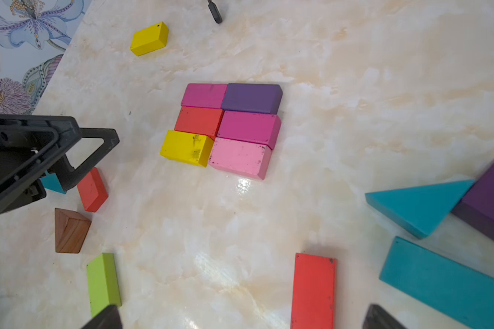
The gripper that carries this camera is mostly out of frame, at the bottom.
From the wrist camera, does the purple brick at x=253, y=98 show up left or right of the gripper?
right
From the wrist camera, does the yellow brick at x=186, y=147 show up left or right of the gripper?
left
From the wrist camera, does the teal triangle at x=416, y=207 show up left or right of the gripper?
right
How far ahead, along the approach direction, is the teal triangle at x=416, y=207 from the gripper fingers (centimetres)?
approx. 6.9 centimetres
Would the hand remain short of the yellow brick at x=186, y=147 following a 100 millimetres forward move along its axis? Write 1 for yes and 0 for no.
1
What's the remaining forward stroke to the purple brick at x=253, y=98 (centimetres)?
approx. 19.8 centimetres
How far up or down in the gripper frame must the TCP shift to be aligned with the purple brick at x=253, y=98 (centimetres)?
up by 4.5 centimetres
